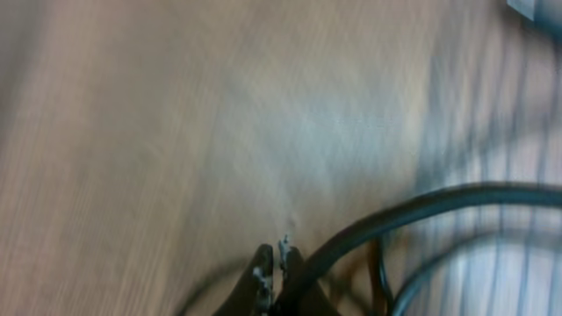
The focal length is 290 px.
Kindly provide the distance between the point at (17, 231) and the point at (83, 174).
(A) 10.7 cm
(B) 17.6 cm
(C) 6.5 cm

(C) 6.5 cm

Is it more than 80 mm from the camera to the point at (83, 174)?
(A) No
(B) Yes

(B) Yes

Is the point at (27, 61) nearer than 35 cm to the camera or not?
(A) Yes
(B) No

(A) Yes

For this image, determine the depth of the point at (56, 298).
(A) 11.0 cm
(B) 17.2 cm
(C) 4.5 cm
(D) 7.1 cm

(B) 17.2 cm

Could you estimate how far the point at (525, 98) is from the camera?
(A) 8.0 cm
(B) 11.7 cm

(B) 11.7 cm

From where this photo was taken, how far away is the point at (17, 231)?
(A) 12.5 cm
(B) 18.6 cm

(B) 18.6 cm

